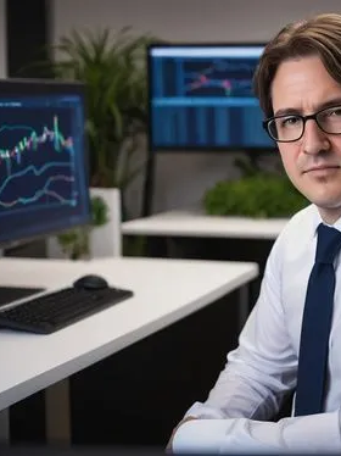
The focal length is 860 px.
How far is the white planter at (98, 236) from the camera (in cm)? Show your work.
Edge pixels: (45, 243), (122, 243)
Actual size ≈ 22.8 cm
Size in pixels = 122 - 45 = 77 px
Distance = focal length × actual size / size in pixels = 860 × 22.8 / 77 = 254.6 cm
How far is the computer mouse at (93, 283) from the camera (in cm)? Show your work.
Edge pixels: (72, 284), (108, 284)
Actual size ≈ 8.4 cm
Size in pixels = 108 - 72 = 36 px
Distance = focal length × actual size / size in pixels = 860 × 8.4 / 36 = 200.7 cm
